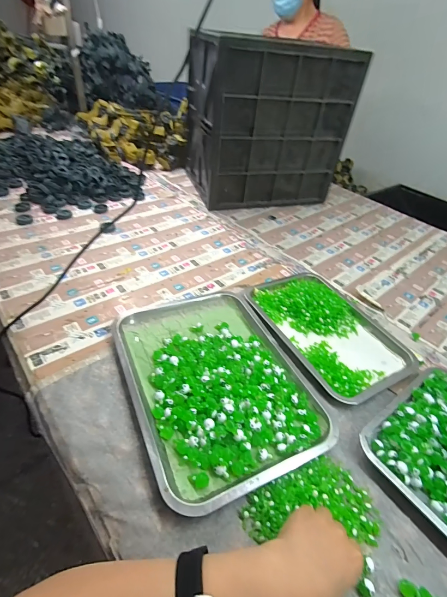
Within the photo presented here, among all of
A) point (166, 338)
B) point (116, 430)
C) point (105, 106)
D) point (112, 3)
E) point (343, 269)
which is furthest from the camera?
point (112, 3)

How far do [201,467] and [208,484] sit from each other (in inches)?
0.80

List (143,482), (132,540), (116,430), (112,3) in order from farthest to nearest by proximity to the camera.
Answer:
(112,3) > (116,430) > (143,482) > (132,540)

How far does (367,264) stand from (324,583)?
28.12 inches

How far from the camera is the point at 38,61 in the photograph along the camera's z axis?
6.000ft

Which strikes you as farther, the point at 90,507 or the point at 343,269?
the point at 343,269

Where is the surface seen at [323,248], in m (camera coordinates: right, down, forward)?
(0.279, -0.139, 0.872)

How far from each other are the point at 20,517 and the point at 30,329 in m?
0.732

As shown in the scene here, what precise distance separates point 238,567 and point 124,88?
1.771 meters

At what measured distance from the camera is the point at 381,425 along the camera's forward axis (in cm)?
45.7

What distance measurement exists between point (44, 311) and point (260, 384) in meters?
0.412

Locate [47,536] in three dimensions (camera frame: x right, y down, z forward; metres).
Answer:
(-0.503, 0.681, 0.897)

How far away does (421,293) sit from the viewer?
29.69 inches

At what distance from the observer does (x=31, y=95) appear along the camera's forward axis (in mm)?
1537

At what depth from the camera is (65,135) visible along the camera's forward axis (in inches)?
51.65

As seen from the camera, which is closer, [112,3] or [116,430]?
[116,430]

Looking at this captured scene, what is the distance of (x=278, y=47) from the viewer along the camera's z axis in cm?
75.3

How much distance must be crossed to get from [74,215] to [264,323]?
24.27 inches

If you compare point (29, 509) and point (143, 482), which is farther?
point (29, 509)

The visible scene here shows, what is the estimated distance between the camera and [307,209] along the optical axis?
1049mm

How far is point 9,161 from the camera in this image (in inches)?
39.72

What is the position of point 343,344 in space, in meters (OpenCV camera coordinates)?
(0.230, 0.088, 0.601)

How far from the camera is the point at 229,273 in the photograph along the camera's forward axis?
0.736 metres
